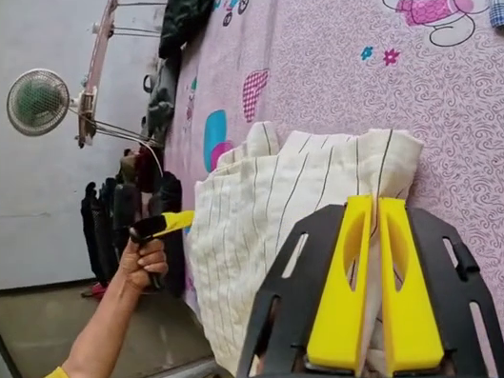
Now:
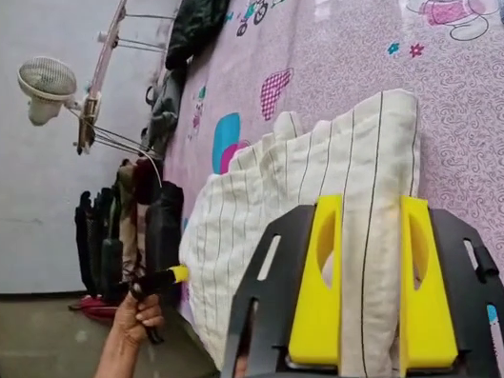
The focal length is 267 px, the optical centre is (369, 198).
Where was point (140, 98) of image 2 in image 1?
[139, 86]
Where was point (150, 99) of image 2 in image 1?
[147, 87]
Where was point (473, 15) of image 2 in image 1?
[458, 14]
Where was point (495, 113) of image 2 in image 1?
[475, 141]
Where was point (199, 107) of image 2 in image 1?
[191, 98]
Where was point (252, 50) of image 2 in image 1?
[236, 43]
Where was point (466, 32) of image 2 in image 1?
[448, 36]
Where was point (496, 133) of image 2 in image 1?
[473, 165]
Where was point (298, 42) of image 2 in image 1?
[276, 38]
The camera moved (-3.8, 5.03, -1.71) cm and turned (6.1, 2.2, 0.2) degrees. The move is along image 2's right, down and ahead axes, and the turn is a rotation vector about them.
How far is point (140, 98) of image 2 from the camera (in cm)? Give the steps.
In image 1: (139, 86)
Lens distortion: too large to triangulate
Depth ≈ 126.8 cm
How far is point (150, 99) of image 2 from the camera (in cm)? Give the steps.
In image 1: (147, 87)
Lens distortion: too large to triangulate
Depth ≈ 91.8 cm
